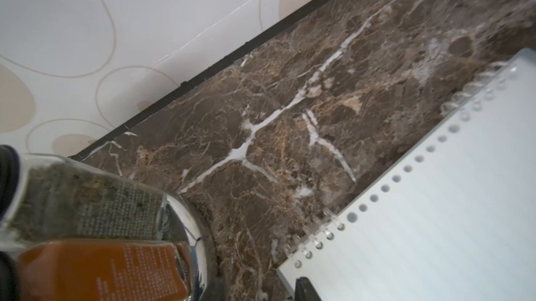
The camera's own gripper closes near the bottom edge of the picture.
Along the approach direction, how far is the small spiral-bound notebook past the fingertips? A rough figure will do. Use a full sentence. Along where the gripper points, the separation between its tips and the small spiral-bound notebook is 3 cm.
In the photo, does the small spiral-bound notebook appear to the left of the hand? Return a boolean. False
